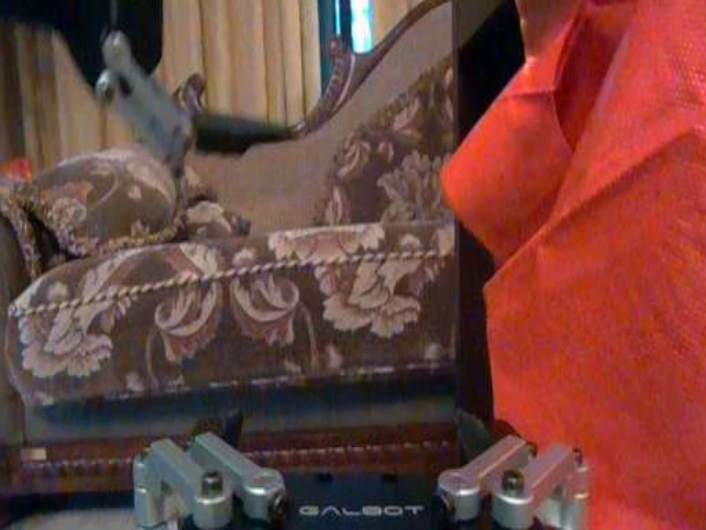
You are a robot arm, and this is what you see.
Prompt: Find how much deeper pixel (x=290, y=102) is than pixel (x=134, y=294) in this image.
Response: 148.8cm

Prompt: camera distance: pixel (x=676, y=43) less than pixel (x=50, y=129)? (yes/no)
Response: yes

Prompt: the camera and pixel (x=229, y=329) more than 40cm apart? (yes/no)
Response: yes

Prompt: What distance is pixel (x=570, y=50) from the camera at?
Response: 20.6cm

